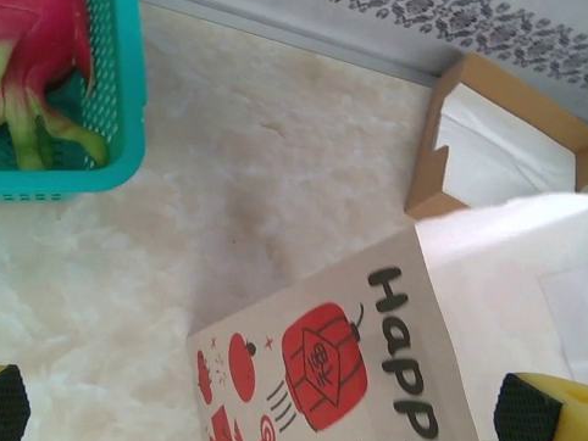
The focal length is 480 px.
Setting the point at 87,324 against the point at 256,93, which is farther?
the point at 256,93

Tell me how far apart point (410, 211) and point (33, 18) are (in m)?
0.375

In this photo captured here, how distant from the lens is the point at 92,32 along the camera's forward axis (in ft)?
1.205

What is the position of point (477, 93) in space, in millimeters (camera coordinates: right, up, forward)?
(221, 154, 595)

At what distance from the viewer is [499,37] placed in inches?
23.07

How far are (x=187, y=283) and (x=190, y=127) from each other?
0.486 feet

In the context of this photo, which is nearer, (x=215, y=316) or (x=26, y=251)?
(x=26, y=251)

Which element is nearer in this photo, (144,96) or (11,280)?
(144,96)

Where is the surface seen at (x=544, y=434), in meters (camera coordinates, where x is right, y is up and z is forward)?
(0.043, -0.036, 0.084)

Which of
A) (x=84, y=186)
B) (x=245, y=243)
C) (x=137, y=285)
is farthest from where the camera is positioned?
(x=245, y=243)

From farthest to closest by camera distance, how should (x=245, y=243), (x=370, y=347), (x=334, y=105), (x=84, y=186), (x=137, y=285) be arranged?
(x=334, y=105) > (x=245, y=243) > (x=137, y=285) > (x=84, y=186) > (x=370, y=347)

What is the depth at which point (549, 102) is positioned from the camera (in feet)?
1.925

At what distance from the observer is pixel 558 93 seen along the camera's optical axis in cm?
68.3

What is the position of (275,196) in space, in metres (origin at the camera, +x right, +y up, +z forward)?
(-0.018, 0.022, 0.450)

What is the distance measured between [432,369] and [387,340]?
0.021 meters

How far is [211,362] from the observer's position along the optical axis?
1.049 feet

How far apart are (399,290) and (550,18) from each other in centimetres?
54.4

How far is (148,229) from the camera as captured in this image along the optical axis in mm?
388

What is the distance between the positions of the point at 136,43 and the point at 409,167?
1.061ft

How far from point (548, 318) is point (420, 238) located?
0.123 m

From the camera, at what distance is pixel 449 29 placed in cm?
57.3

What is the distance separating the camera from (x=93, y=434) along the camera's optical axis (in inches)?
12.57

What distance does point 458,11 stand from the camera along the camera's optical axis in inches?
21.59
